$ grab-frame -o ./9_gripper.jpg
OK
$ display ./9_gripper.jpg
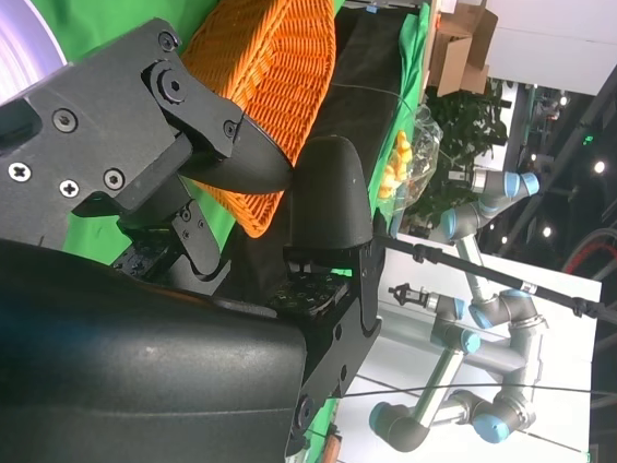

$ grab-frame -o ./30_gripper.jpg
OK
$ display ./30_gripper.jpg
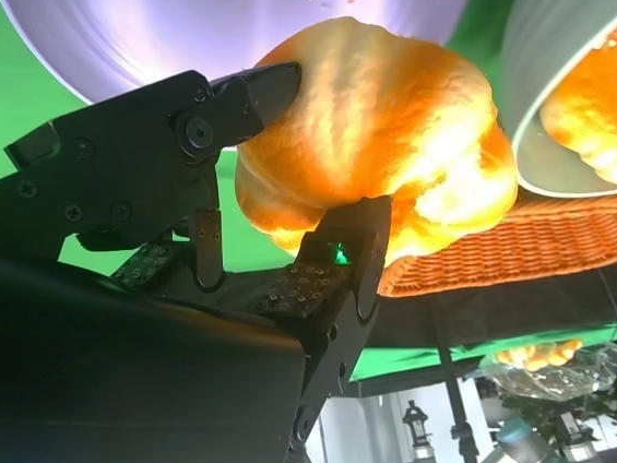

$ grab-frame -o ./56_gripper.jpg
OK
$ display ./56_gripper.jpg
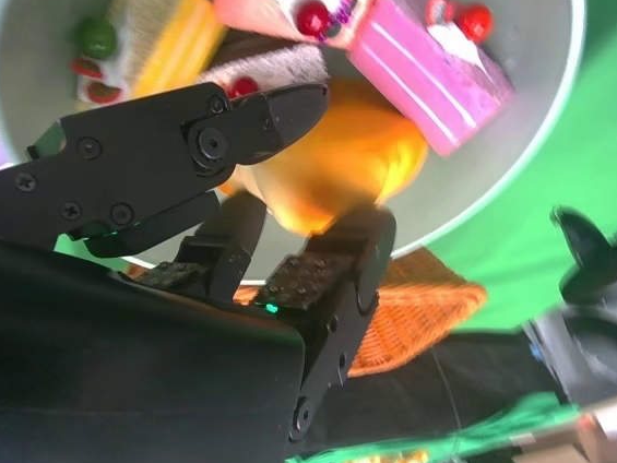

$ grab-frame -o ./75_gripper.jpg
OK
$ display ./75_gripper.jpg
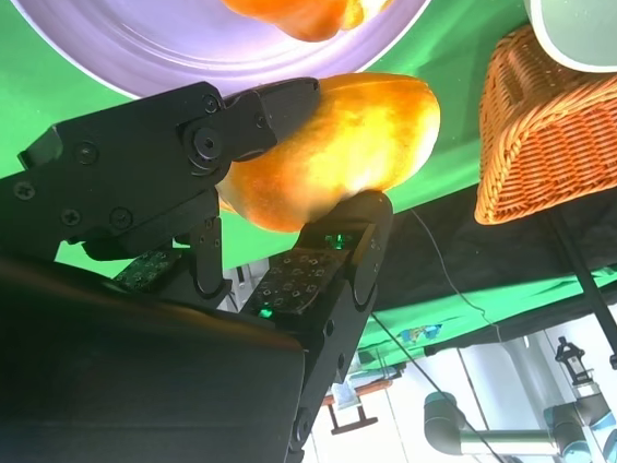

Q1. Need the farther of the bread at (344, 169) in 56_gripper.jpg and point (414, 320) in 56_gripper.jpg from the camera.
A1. point (414, 320) in 56_gripper.jpg

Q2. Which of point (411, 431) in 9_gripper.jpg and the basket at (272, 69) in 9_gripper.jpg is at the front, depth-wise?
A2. basket at (272, 69) in 9_gripper.jpg

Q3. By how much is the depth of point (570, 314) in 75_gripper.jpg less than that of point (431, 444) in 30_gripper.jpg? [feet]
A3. 1.0

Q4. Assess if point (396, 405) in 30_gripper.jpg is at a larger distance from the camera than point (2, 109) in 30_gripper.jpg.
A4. yes

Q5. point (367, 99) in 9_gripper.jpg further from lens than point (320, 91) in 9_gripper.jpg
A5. yes

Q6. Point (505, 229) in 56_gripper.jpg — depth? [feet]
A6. 1.3

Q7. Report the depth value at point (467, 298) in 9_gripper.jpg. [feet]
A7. 6.2

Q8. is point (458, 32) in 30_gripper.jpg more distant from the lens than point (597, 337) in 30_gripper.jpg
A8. no

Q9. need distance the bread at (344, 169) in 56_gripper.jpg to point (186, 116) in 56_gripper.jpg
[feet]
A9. 0.2

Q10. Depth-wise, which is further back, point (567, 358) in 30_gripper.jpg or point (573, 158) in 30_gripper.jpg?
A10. point (567, 358) in 30_gripper.jpg

